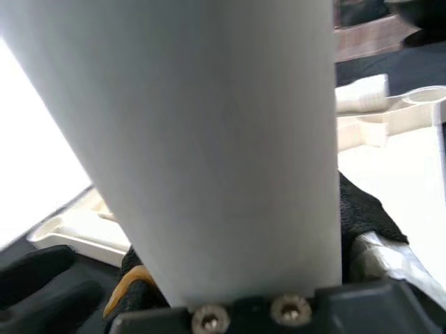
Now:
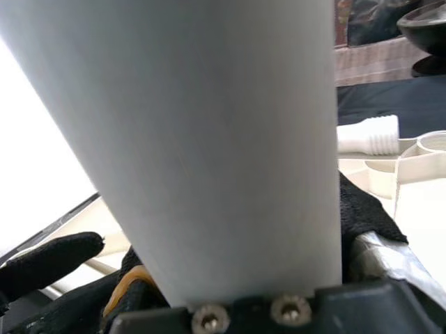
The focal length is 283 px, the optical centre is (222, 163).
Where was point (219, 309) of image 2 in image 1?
on the gripper
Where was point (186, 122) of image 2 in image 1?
out of view
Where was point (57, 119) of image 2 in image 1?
on the gripper
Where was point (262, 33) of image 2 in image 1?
out of view
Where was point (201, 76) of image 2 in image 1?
out of view
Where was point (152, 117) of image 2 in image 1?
out of view
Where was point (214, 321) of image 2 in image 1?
on the gripper
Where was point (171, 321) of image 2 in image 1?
on the gripper
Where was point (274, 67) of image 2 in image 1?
out of view
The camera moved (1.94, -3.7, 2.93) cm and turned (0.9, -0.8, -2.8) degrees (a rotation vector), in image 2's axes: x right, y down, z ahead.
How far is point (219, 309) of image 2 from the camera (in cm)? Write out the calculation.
Same point in image 1: it moves with the camera, so can't triangulate
Estimated depth ≈ 6.1 cm
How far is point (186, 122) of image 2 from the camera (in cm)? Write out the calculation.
Same point in image 1: out of view, so can't triangulate
Estimated depth ≈ 4.3 cm
